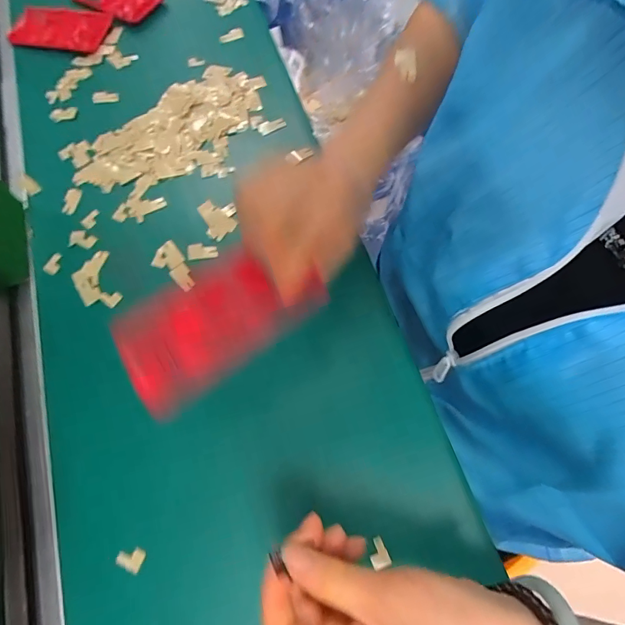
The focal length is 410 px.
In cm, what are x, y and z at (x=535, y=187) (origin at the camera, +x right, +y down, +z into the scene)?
(11.1, -6.3, 20.7)

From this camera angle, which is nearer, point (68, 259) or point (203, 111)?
point (68, 259)

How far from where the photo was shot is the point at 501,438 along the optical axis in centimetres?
27.5

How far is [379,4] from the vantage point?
2.161 feet

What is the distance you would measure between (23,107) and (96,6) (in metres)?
0.17

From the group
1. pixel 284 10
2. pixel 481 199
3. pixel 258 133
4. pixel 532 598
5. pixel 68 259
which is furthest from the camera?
pixel 284 10

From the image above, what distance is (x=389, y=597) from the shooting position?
0.19 m

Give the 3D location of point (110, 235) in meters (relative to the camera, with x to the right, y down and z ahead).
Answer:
(-0.198, -0.075, 0.389)

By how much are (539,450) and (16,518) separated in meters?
0.39

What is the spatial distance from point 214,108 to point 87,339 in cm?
27.4

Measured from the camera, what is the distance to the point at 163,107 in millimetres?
436

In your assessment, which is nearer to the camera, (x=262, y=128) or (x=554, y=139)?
(x=554, y=139)

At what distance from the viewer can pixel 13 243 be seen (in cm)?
36.9

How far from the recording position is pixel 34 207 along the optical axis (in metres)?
0.40

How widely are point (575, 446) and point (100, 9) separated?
653 millimetres

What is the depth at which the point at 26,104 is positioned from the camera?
0.45 metres

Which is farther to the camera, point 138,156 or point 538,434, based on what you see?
point 138,156

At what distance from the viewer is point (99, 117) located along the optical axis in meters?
0.45

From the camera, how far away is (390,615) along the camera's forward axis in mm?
182

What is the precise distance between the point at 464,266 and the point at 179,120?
0.34 meters

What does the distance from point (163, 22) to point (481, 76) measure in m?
0.46

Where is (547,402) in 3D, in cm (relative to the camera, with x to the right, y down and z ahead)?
(12.3, 4.7, 21.9)

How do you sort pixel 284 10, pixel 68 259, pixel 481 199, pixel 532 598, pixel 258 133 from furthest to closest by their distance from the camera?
1. pixel 284 10
2. pixel 258 133
3. pixel 68 259
4. pixel 481 199
5. pixel 532 598
